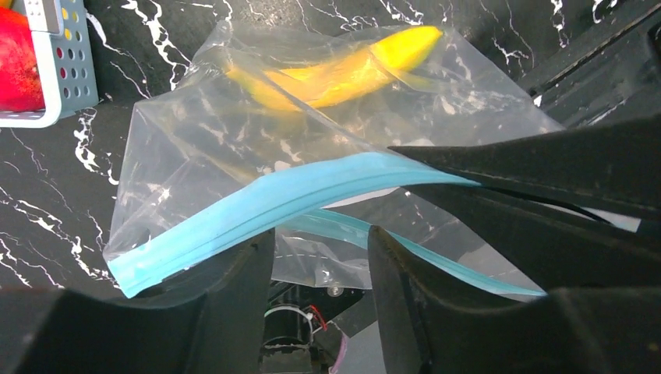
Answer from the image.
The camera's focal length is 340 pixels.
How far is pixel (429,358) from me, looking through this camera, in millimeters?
The range from the camera to pixel (429,358) is 64 mm.
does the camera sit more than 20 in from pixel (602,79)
No.
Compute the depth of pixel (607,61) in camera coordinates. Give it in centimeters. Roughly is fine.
The estimated depth of pixel (607,61) from the camera is 35 cm.
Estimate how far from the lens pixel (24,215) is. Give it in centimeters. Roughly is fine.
Measured from the camera, pixel (24,215) is 35 cm away.
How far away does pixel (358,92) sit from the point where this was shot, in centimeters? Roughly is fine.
The camera sees pixel (358,92) at a depth of 32 cm.
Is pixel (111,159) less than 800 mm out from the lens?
Yes.
